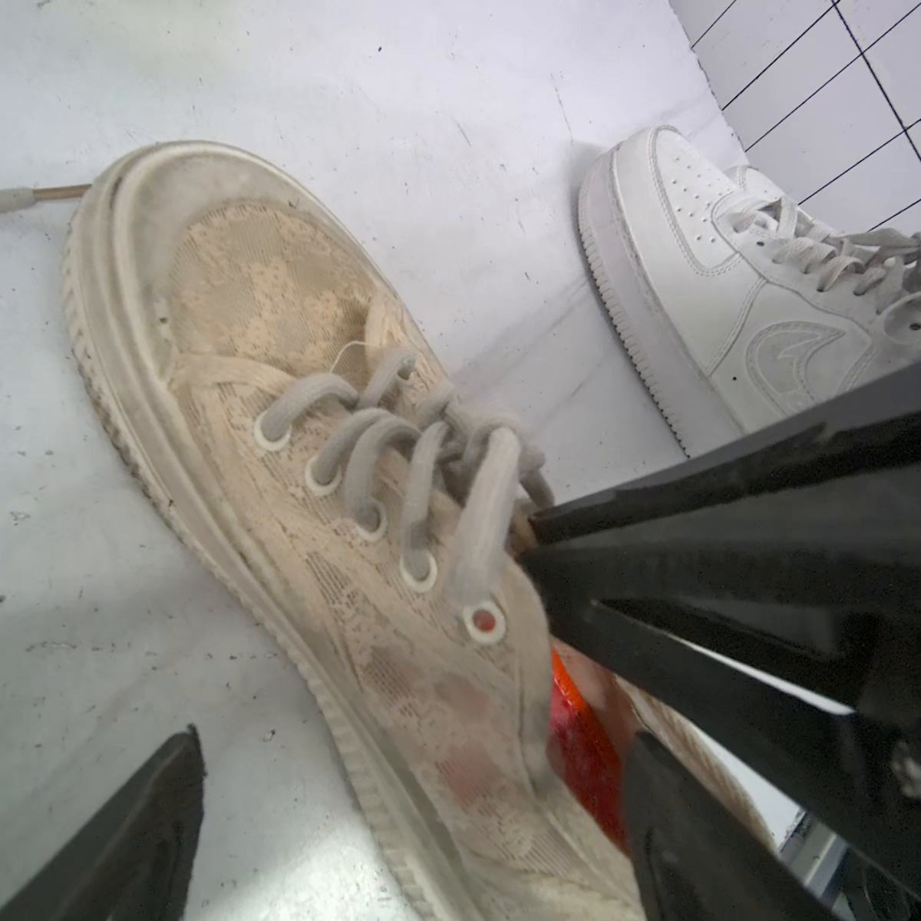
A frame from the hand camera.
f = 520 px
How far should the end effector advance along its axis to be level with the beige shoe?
about 8.0 cm
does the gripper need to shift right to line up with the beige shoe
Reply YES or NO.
NO
